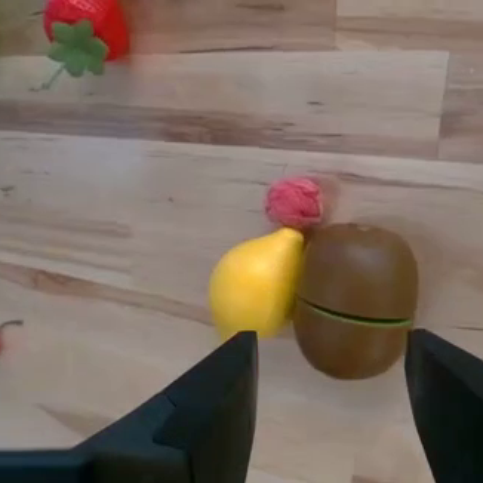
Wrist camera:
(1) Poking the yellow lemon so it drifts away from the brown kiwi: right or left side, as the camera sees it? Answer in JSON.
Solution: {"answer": "right"}
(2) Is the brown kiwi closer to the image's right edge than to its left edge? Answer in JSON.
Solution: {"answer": "yes"}
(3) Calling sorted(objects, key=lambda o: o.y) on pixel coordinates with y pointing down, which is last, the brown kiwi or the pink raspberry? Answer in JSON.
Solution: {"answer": "the brown kiwi"}
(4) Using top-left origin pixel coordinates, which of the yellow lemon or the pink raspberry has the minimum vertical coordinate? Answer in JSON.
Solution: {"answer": "the pink raspberry"}
